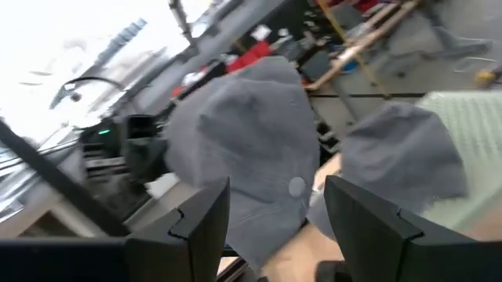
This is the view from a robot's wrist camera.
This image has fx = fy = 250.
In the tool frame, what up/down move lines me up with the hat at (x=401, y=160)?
down by 0.075m

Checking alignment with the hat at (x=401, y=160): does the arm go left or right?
right

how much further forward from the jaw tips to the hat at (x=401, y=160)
approximately 0.188m

